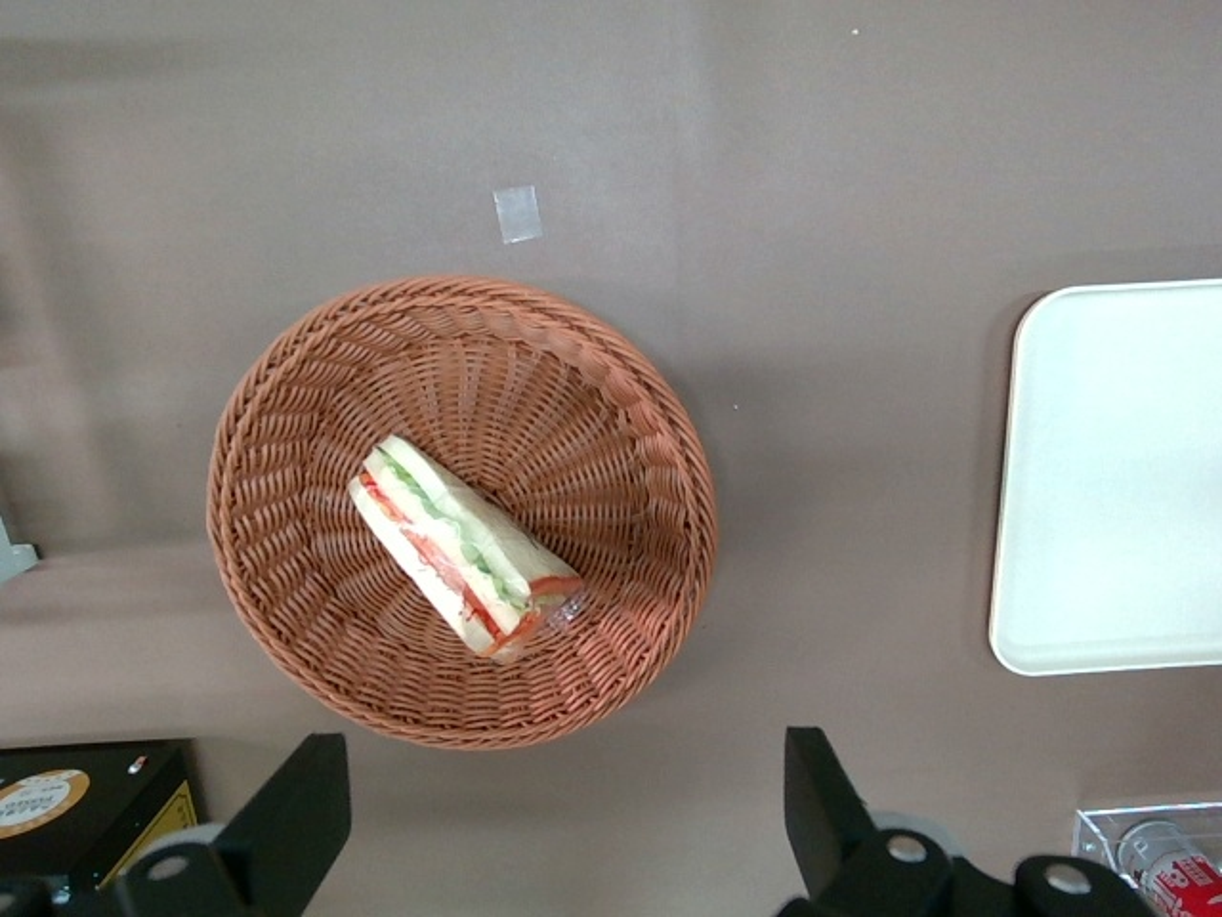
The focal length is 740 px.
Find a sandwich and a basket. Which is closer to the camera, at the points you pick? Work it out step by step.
Sandwich: pixel (464, 549), depth ≈ 38.9 cm
Basket: pixel (287, 421), depth ≈ 43.6 cm
Compare the depths: 38.9 < 43.6
Closer: sandwich
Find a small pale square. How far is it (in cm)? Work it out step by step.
Position in the image: (516, 213)
Opposite edges: (513, 188), (522, 241)
Apparent size = √((522 - 513)² + (241 - 188)²) = 54 px
Physical size ≈ 3.1 cm
Distance = focal length × physical size / apparent size = 740 × 3.1 / 54 = 42.5 cm
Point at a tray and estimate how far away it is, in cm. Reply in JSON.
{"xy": [1117, 478], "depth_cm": 48.5}
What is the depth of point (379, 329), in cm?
41.9
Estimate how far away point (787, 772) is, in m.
0.14
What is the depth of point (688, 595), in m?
0.44
